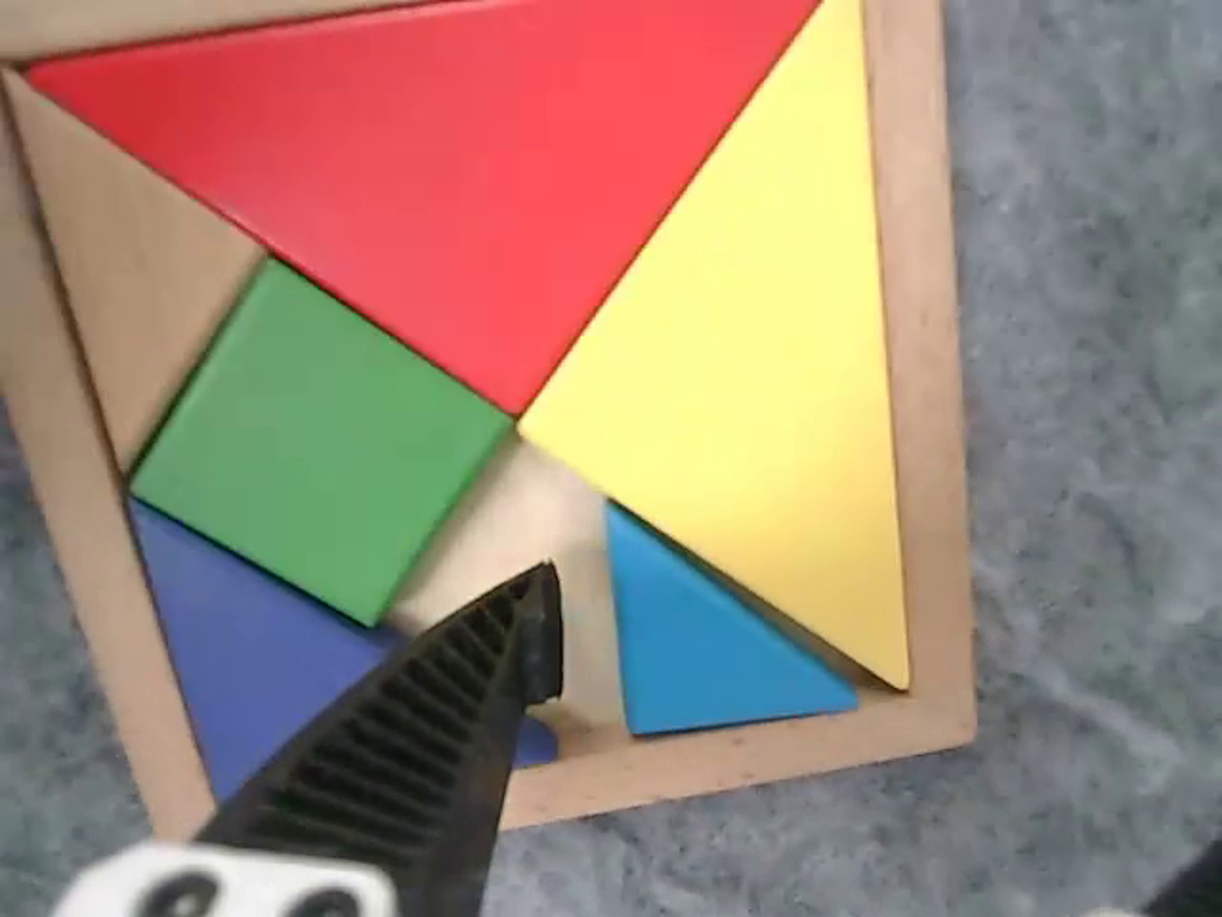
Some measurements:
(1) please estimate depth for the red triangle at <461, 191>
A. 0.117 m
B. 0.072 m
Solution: A.
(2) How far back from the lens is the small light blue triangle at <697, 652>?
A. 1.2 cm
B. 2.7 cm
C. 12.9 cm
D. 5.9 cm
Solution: C.
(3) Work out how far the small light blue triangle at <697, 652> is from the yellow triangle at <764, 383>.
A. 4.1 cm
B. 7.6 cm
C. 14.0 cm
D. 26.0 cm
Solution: A.
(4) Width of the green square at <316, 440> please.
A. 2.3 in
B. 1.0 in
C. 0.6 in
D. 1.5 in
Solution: D.
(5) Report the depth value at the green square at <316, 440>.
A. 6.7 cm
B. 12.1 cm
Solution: B.
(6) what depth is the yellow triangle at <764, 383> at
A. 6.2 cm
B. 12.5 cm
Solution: B.
